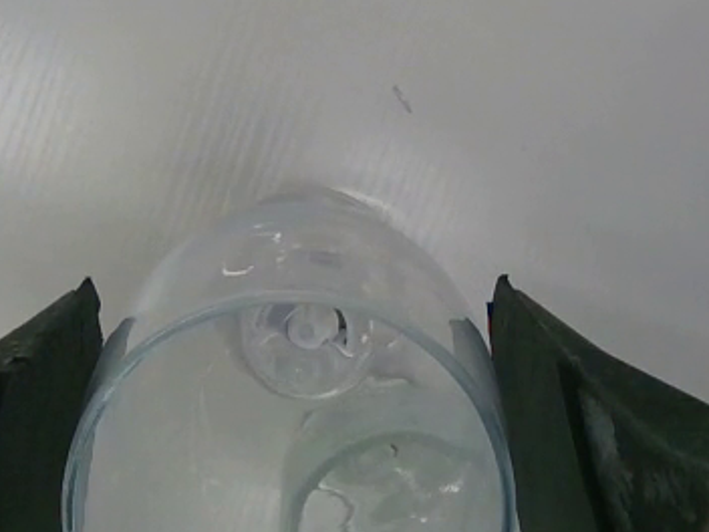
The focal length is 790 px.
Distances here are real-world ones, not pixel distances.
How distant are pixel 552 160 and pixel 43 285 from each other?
215 mm

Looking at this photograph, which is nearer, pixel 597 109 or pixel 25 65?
pixel 25 65

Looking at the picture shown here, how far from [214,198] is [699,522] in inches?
10.65

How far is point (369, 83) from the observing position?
32.0cm

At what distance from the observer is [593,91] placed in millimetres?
329

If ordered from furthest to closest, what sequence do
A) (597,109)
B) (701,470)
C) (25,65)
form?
(597,109) > (25,65) > (701,470)

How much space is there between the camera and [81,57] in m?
0.310

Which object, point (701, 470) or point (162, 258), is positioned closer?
point (701, 470)

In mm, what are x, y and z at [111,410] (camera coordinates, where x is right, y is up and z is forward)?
(-41, -24, 136)

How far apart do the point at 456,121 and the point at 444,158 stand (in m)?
0.016

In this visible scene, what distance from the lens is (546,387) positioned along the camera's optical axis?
112mm

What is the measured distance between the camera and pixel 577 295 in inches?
13.20

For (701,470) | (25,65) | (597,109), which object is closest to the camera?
(701,470)

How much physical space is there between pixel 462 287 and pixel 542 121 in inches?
3.01

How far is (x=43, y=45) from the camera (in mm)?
308

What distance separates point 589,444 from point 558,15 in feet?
0.881

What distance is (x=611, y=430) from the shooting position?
8.7 centimetres

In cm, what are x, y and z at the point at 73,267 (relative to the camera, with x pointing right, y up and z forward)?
(-11.4, 0.0, 31.7)

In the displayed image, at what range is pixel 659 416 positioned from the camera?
0.088 metres

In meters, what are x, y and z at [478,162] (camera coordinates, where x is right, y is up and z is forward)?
(0.051, 0.043, 0.327)

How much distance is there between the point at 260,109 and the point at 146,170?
0.172 feet

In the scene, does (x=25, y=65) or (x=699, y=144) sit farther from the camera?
(x=699, y=144)

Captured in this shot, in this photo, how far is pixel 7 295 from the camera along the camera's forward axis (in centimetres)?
31.5
